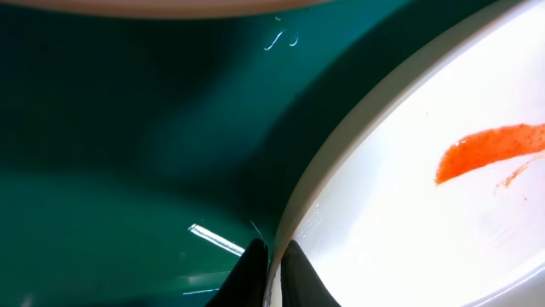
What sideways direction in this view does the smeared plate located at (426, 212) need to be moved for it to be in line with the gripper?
Left.
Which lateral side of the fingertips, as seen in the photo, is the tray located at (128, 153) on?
Left.
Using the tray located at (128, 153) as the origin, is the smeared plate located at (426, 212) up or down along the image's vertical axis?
Down.
